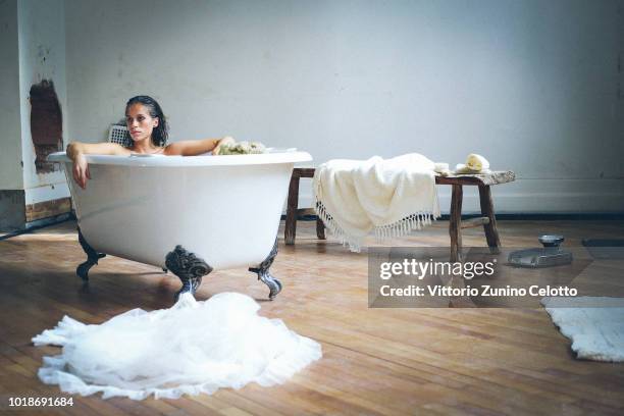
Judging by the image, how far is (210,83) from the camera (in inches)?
204

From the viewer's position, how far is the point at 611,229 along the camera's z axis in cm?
461

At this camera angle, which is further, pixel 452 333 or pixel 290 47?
pixel 290 47

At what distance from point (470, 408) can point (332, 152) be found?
361cm

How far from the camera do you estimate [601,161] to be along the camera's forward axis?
518 cm

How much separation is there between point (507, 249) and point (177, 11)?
9.20ft

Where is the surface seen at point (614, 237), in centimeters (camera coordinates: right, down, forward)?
(178, 17, 433)

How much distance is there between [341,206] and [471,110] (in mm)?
1779

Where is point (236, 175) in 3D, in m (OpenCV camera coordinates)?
(-0.27, -0.11, 2.62)

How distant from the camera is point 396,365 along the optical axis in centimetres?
203

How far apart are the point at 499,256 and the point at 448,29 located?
2016 millimetres

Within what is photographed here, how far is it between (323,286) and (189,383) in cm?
130

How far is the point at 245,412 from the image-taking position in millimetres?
1687

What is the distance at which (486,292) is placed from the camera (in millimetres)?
3004

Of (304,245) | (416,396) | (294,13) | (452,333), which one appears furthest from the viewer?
(294,13)

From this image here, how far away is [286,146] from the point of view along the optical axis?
5.21 m

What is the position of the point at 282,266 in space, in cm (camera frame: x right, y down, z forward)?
(-14, 28, 355)

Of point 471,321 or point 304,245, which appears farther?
point 304,245

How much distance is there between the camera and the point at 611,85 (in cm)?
512

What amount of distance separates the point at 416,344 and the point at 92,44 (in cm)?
384

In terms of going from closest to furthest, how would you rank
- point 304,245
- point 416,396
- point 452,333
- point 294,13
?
1. point 416,396
2. point 452,333
3. point 304,245
4. point 294,13

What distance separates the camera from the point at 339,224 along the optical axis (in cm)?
384

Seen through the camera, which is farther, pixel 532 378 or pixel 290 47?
pixel 290 47
